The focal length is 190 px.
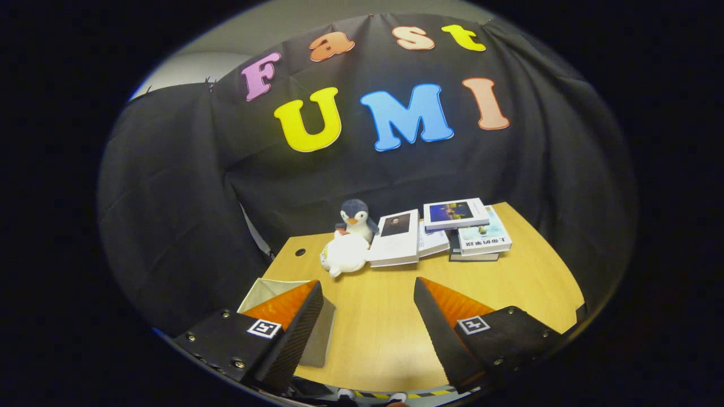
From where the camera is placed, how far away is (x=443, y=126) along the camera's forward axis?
2.213 ft

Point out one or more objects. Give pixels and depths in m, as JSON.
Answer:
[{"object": "wooden table", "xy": [384, 333], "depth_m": 0.378}, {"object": "white plush", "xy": [344, 254], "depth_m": 0.597}, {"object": "storage box", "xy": [266, 291], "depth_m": 0.445}, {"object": "penguin plush", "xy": [356, 219], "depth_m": 0.666}]

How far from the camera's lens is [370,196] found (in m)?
0.90

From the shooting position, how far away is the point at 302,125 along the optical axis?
29.54 inches

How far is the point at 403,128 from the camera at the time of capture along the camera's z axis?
709mm

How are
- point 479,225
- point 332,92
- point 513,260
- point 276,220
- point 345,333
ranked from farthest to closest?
point 276,220
point 332,92
point 479,225
point 513,260
point 345,333

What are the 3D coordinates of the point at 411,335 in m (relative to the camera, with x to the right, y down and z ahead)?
(0.111, 0.359, 0.355)

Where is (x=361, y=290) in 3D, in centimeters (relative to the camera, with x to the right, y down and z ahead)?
(-1.8, 29.1, 54.3)

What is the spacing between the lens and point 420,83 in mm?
584

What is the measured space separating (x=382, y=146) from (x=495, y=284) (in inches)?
29.12

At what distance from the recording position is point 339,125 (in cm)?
73.8

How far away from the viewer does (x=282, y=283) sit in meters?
0.42

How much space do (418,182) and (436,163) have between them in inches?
5.16

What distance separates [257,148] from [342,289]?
0.89 metres

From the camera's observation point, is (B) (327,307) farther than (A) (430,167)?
No

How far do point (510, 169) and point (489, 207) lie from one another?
0.31 metres

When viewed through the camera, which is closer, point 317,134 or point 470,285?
point 470,285

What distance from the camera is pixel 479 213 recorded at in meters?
0.59
